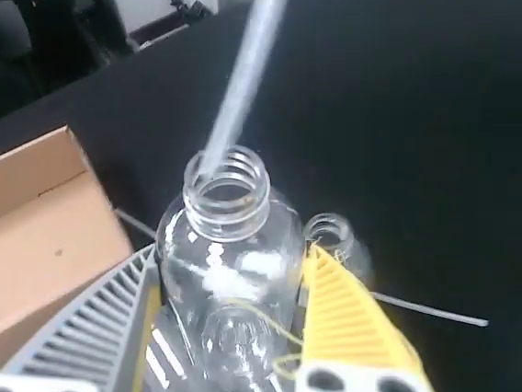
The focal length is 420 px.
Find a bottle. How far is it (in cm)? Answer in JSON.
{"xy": [231, 241], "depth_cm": 10.5}
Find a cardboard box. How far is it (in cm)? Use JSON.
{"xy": [27, 226], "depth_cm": 36.4}
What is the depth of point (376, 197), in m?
0.321
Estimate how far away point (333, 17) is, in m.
0.484
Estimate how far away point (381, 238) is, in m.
0.299
